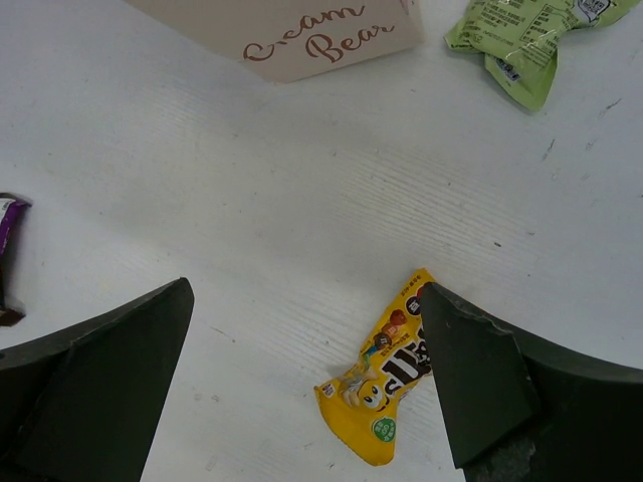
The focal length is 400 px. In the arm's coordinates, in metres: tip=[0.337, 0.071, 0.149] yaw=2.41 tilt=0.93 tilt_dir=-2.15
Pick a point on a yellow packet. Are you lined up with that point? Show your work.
Yellow packet: at (358, 402)
Spot straight below the gripper: (350, 276)
Error right in the image ~ 0.011 m
Error up in the image ~ -0.076 m
Image right, in the arm's axes = (cos(yaw), sin(yaw)) = (cos(2.41), sin(2.41)) = (-0.744, 0.668)
Image up, in the arm's axes = (-sin(yaw), cos(yaw)) = (-0.668, -0.744)
Move = error right * image right + error up * image up = 0.011 * (-0.744, 0.668) + (-0.076) * (-0.668, -0.744) = (0.043, 0.064) m
New position = tip + move = (0.337, 0.071) + (0.043, 0.064) = (0.380, 0.135) m
Distance to move = sqrt(0.043**2 + 0.064**2) = 0.077 m
Lined up (within 0.02 m)? 0.077 >= 0.02, so no
